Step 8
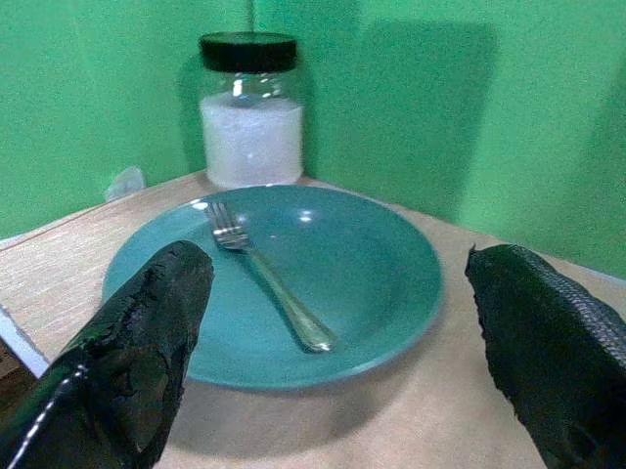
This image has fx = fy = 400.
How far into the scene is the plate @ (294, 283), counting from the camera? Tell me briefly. 27.4 centimetres from the camera.
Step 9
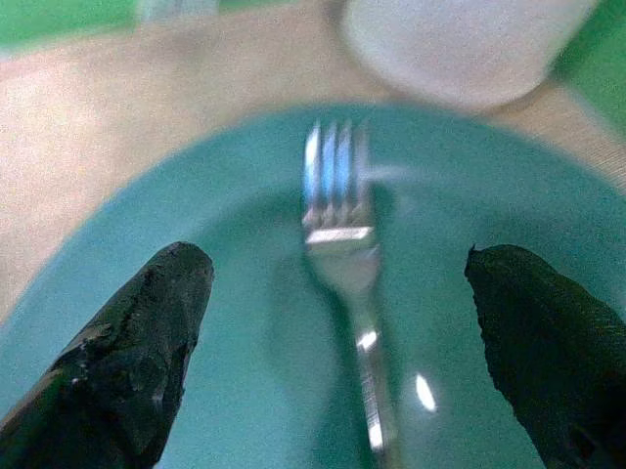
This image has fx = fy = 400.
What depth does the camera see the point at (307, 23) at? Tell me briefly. Somewhere near 19.8 centimetres.
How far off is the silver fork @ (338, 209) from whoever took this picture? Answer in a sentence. I'd estimate 13.7 centimetres.
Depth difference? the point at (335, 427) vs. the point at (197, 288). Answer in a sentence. The point at (335, 427) sits 2.1 centimetres further back.
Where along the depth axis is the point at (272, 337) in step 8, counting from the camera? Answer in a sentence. I'd estimate 23.1 centimetres.
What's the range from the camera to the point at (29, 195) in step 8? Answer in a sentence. It's 34.4 centimetres away.
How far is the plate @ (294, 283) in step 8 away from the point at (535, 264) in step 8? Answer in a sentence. It's about 20.4 centimetres.
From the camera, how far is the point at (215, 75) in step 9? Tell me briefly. Roughly 17.9 centimetres.
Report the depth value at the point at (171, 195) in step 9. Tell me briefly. About 12.6 centimetres from the camera.
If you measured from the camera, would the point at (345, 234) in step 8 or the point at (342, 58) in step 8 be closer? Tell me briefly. The point at (345, 234) in step 8, it seems.
